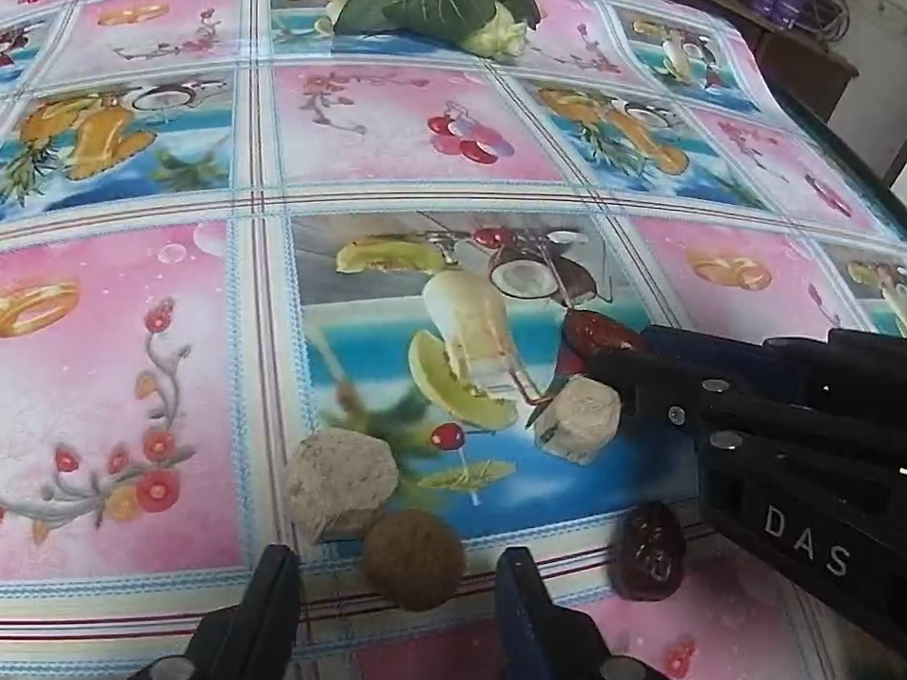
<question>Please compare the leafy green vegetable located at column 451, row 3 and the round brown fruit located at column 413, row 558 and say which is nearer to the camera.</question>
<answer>round brown fruit</answer>
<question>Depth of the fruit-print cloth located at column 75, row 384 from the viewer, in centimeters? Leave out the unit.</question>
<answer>15.1</answer>
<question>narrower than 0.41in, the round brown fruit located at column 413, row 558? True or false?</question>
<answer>false</answer>
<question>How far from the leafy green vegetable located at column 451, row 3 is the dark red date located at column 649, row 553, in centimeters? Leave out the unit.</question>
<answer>33.7</answer>
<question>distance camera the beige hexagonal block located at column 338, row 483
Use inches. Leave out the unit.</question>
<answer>5.0</answer>
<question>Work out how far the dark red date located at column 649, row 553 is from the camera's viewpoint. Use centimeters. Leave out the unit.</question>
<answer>12.9</answer>
